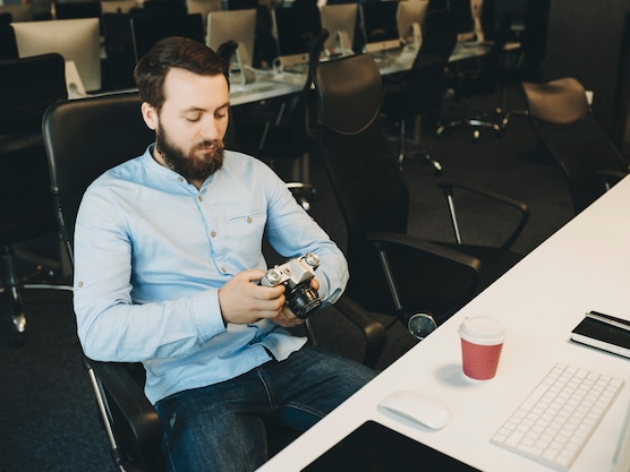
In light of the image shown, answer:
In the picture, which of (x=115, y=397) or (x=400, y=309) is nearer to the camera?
(x=115, y=397)

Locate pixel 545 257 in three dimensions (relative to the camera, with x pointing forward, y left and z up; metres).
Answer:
(1.70, -0.57, -0.05)

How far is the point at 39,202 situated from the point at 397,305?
158cm

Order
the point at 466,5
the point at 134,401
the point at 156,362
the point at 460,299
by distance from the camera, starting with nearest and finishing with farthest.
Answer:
the point at 134,401 → the point at 156,362 → the point at 460,299 → the point at 466,5

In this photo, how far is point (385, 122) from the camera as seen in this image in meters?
6.35

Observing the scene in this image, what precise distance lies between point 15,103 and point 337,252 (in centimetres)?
150

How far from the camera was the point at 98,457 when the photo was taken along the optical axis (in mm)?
2085

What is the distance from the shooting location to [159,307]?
135 cm

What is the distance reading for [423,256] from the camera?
2326mm

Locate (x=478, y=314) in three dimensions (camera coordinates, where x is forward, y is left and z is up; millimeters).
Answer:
(1413, -335, -160)

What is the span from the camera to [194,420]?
1.36 metres

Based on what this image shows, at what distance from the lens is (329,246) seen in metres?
1.73

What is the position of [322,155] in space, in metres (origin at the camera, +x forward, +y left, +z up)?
(2.07, -0.02, 0.24)

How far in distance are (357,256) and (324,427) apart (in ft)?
3.59

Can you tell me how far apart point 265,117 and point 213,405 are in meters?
3.95

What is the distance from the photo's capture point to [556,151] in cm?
253

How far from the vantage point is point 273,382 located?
150 cm

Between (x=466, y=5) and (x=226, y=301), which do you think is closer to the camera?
(x=226, y=301)

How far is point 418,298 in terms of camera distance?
205cm

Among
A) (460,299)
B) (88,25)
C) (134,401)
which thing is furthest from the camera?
(88,25)

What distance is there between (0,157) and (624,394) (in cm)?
225

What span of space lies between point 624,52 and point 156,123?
4179 millimetres

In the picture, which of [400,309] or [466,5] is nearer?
[400,309]
